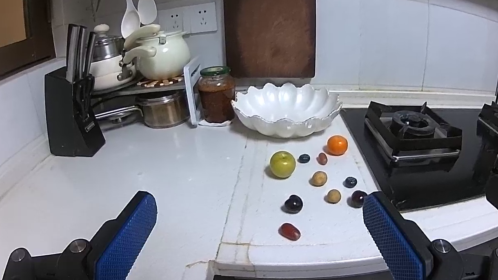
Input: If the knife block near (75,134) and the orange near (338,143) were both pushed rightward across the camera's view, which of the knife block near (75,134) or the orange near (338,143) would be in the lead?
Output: the orange
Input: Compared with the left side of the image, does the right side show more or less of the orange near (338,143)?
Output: more
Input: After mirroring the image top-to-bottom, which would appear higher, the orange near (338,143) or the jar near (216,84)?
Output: the orange
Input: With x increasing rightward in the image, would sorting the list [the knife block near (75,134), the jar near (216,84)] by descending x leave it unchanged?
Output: no
